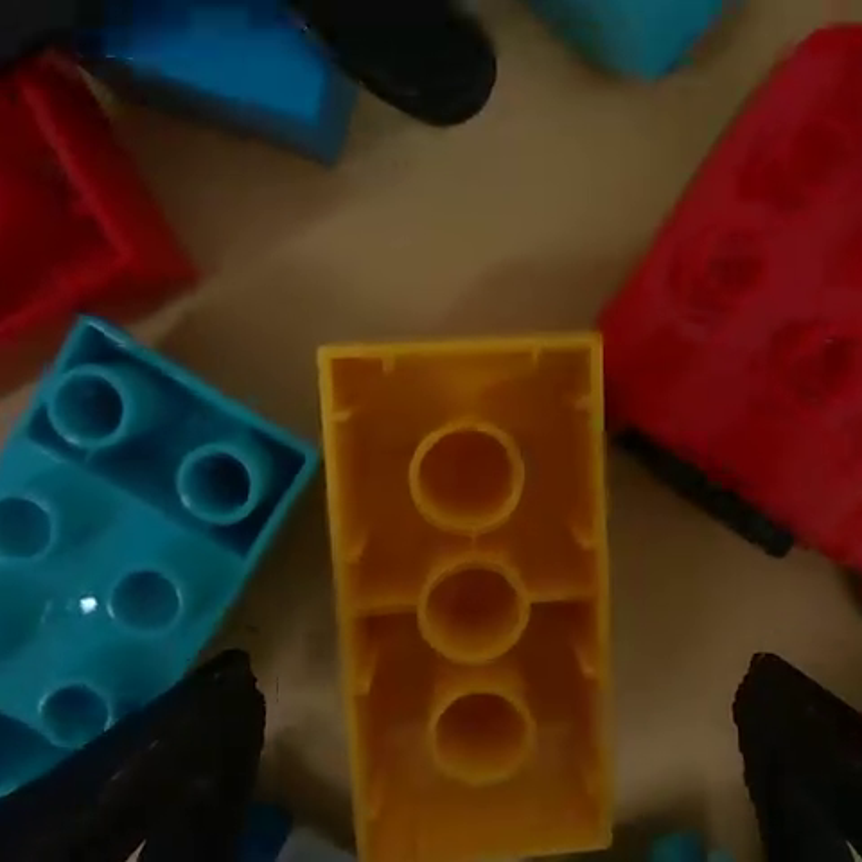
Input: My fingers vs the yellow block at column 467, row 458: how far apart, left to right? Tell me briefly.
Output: For the yellow block at column 467, row 458: 0.4 cm left.
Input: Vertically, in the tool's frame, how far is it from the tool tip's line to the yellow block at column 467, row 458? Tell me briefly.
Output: Nudge it 3.2 cm up.
